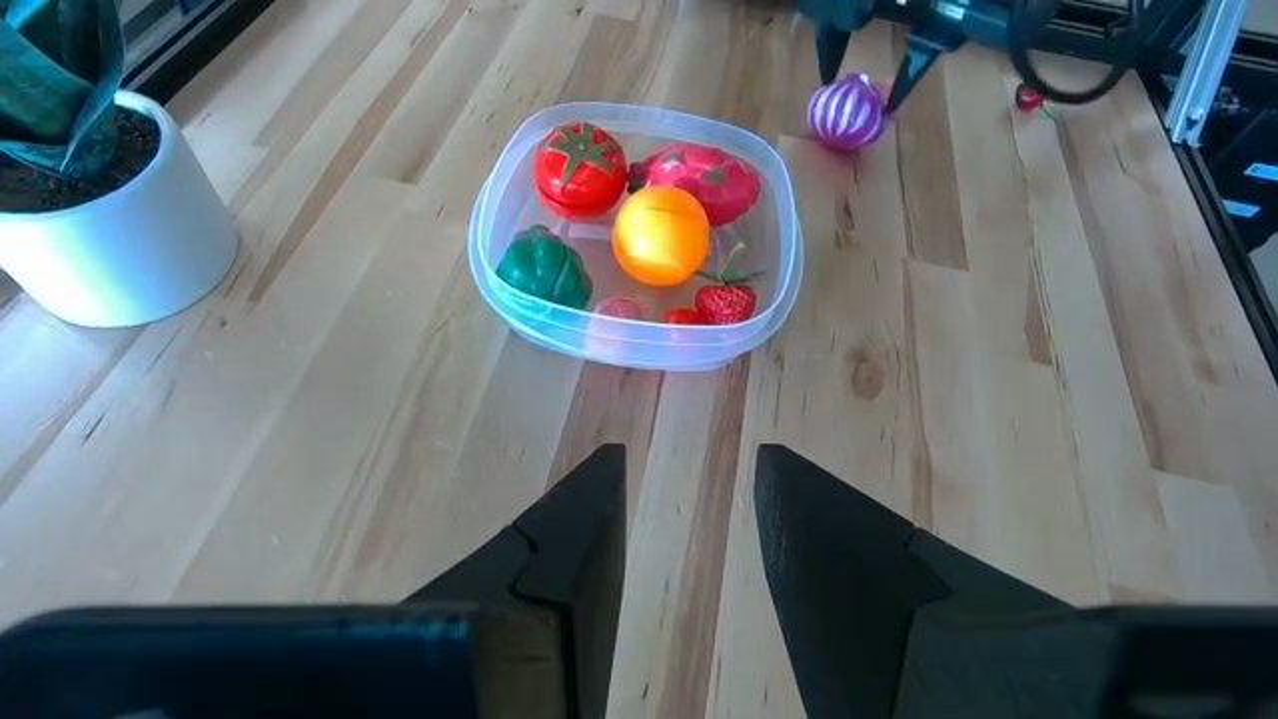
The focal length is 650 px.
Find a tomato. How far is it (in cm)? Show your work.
Position in the image: (580, 162)
Edge pixels: (580, 122), (580, 216)
Size in the image = 216 - 122 = 94 px
Physical size ≈ 5.2 cm
Depth = focal length · physical size / size in the image = 650 · 5.2 / 94 = 36.0 cm
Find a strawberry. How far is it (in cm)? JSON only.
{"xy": [725, 300], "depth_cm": 32.5}
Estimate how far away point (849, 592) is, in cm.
7.1
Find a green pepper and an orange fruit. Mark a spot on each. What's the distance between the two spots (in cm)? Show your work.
Green pepper: at (544, 270), depth ≈ 31.5 cm
Orange fruit: at (663, 222), depth ≈ 32.9 cm
Difference in the image plane ≈ 6.4 cm
Depth difference = 32.9 - 31.5 = 1.4 cm
Straight-line distance = √(difference in the image plane² + depth difference²) = √(6.4² + 1.4²) = 6.6 cm
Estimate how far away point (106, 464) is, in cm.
28.1
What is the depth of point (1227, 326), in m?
0.390
